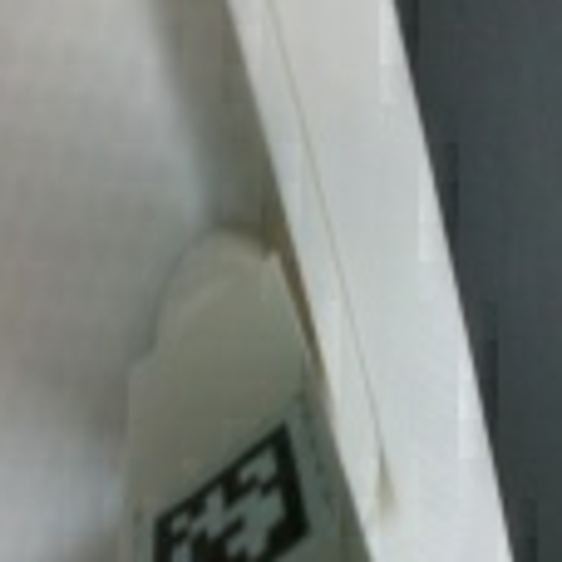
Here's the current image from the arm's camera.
### What's the distance from my viewpoint to the spot at (46,327)?
around 17.2 cm

### Looking at this photo, what's the depth of the spot at (224,431)?
around 11.4 cm

### Work out how far the spot at (372,406) is from the camera's viewpoint.
around 15.6 cm

### Could you work out the distance between the spot at (224,431) and the spot at (337,327)?
around 4.5 cm

### ok so the spot at (534,96) and the spot at (337,327), which one is further away from the camera in this shot
the spot at (534,96)

### In this picture, how far from the camera is the spot at (411,406)?
around 15.7 cm

### Work out how far the spot at (224,76) is from the camera's viewpoint.
around 17.1 cm

### how far is the spot at (224,76) from the spot at (372,406) in real life
around 5.2 cm

